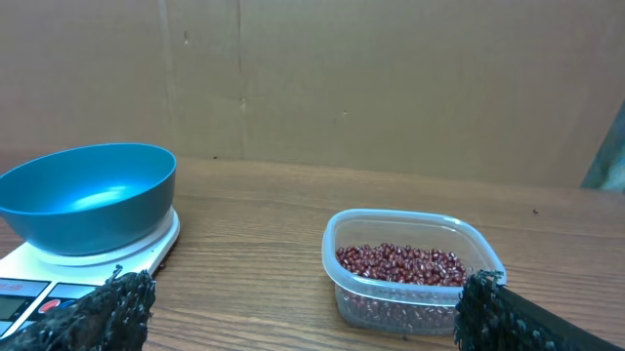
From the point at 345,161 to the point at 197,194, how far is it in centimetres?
28.1

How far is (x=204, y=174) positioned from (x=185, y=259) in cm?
23.3

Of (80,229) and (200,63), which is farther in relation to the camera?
(200,63)

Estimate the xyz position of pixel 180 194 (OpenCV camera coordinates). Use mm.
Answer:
(-207, 33, 504)

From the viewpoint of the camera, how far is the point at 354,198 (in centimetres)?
52.1

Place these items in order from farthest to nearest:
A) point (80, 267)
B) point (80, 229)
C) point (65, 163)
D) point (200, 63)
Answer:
point (200, 63), point (65, 163), point (80, 267), point (80, 229)

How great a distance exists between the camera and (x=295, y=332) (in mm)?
290

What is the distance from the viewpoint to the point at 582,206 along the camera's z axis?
536 millimetres

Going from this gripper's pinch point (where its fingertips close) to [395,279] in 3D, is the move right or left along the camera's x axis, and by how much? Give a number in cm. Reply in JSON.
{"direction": "right", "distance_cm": 8.3}

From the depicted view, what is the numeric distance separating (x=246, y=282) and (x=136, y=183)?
0.662 ft

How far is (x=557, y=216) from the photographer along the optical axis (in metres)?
0.50

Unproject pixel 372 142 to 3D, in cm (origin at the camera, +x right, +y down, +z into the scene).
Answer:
(11.9, -5.9, 60.4)

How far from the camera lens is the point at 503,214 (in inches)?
19.53

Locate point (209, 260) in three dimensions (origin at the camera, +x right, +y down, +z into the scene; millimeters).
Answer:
(-118, 102, 371)

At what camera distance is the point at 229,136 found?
62.6 cm

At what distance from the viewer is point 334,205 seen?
0.50 metres

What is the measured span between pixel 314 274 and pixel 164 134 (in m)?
0.45

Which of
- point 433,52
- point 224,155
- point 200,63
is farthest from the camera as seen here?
point 224,155

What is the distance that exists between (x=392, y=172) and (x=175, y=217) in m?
0.40

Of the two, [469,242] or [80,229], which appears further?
[469,242]

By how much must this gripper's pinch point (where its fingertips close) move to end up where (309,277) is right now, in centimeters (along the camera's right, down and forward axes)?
(-0.1, 8.1, 25.9)

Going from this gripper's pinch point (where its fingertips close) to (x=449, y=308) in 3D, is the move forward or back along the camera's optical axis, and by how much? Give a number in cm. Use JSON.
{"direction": "forward", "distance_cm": 15.7}

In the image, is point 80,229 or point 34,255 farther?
point 34,255

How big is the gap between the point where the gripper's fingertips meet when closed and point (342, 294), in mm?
198

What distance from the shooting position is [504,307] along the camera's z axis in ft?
0.25

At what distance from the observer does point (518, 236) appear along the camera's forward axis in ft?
1.46

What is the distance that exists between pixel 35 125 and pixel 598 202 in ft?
3.58
